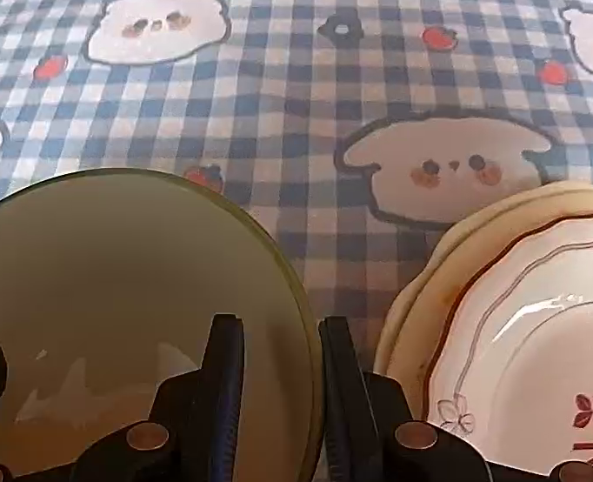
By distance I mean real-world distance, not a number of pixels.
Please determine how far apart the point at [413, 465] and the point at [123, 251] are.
approx. 9.2 cm

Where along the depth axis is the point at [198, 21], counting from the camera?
approx. 33.5 cm

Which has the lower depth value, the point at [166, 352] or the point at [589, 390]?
the point at [166, 352]

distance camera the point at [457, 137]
approx. 28.4 cm

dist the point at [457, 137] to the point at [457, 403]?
approx. 16.1 cm

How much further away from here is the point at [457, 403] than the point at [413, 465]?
approx. 10.0 cm

